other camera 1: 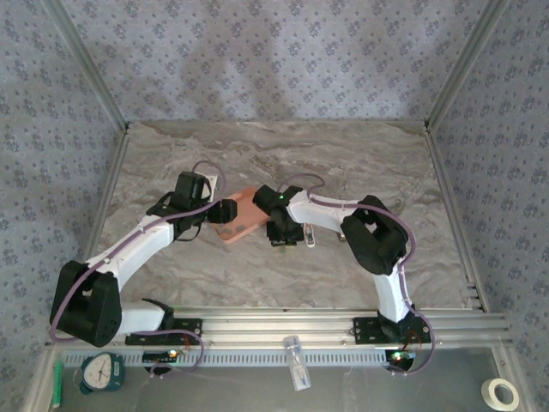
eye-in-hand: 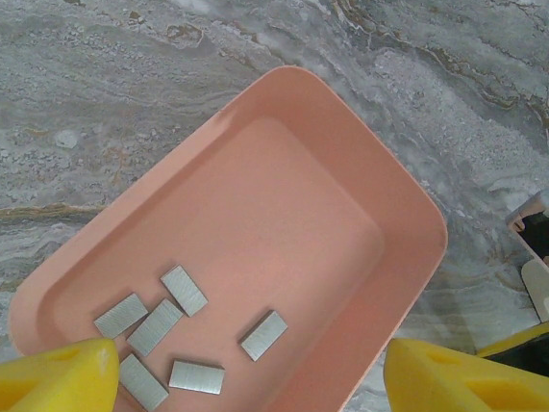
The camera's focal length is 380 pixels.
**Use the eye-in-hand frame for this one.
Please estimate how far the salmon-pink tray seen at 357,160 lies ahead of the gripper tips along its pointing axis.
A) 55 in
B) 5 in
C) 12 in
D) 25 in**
B)

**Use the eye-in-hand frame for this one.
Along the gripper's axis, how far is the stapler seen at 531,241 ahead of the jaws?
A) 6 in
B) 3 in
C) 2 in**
B)

